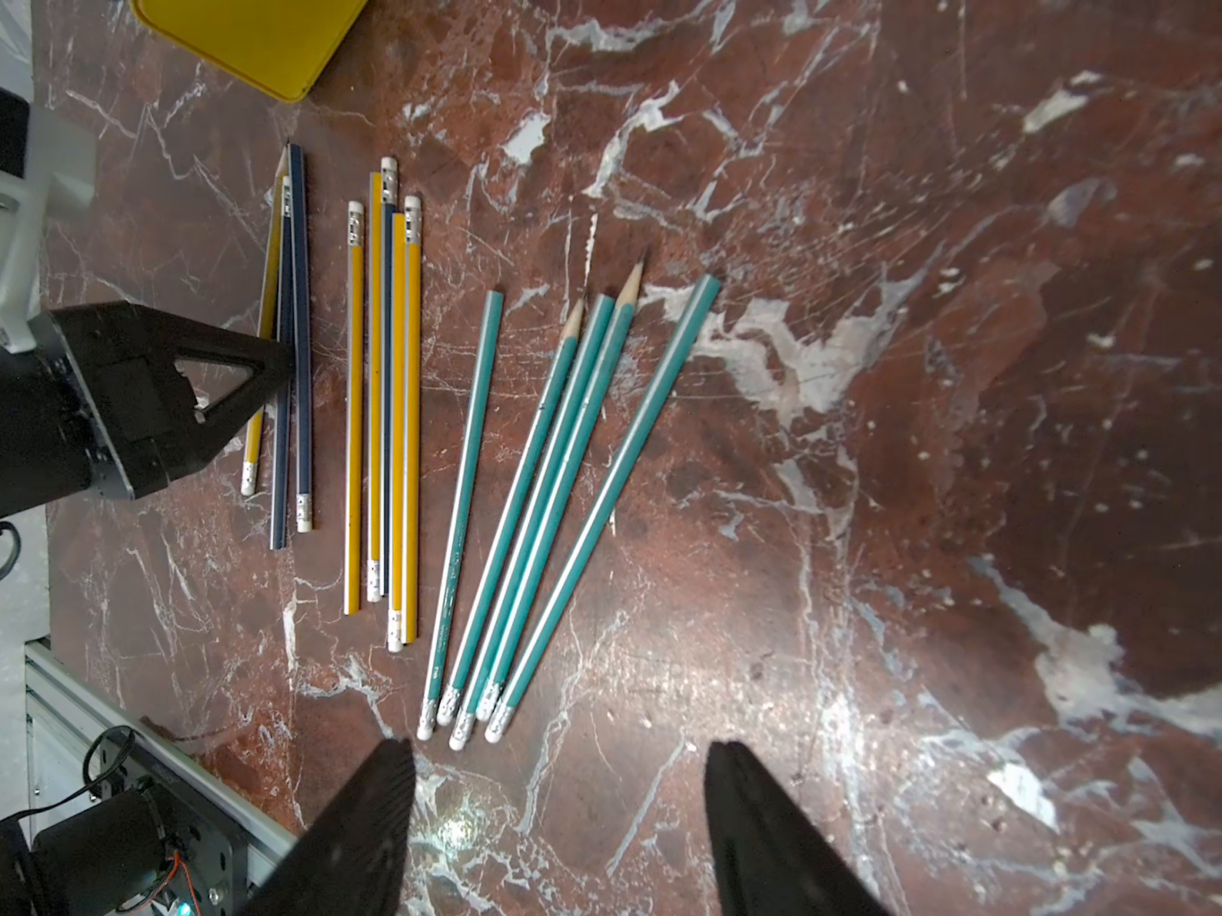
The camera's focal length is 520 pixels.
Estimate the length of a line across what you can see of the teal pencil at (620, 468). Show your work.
Real size ≈ 18.8 cm
Edges: (489, 741), (713, 276)
Apparent size = √((713 − 489)² + (741 − 276)²) = 516 px
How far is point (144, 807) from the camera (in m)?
0.358
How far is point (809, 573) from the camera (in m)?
0.159
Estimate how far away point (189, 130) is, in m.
0.332
